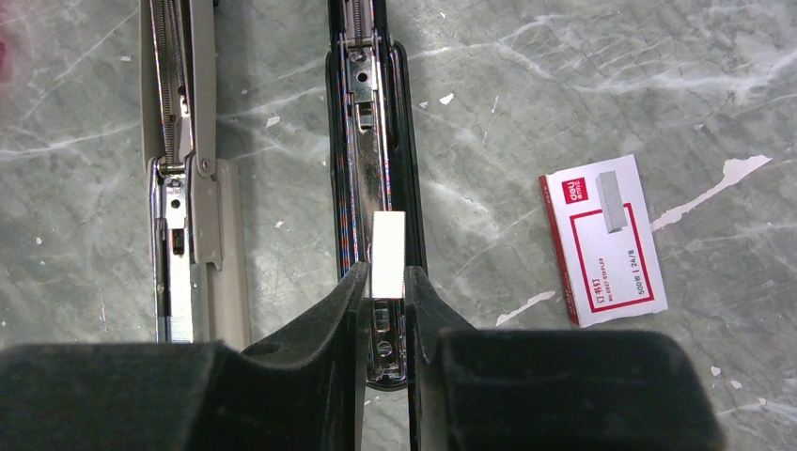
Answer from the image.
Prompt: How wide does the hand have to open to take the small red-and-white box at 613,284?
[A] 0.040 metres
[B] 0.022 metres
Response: A

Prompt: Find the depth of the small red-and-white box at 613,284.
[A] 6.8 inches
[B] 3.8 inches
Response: A

